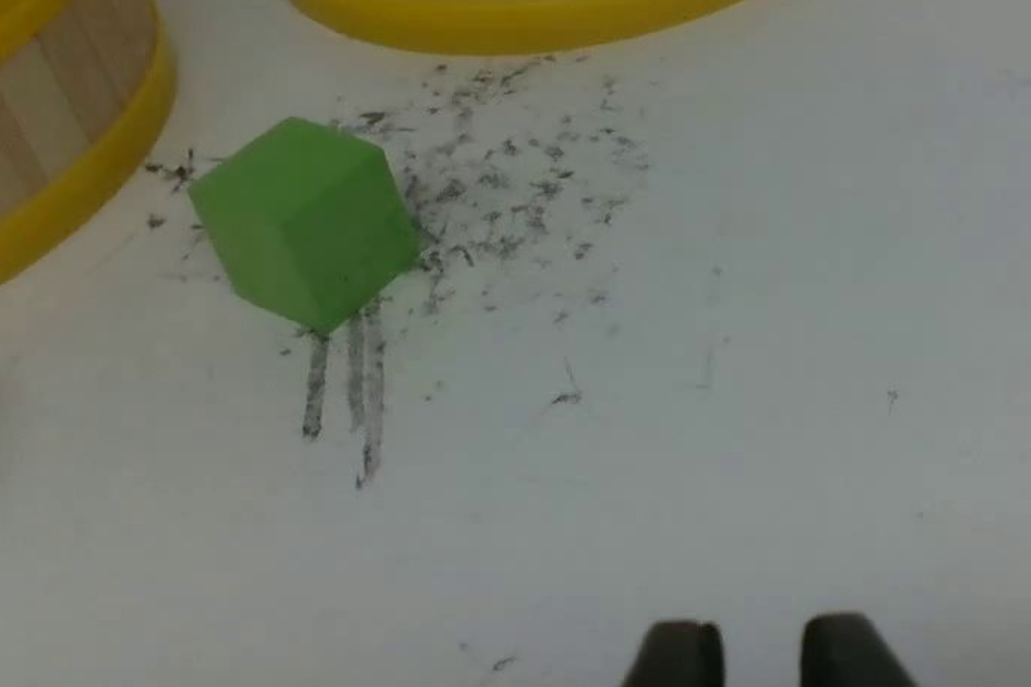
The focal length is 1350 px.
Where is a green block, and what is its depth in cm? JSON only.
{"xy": [303, 207], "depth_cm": 31.6}
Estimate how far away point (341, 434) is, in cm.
30.9
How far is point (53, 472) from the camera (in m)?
0.311
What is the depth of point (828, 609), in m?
0.258
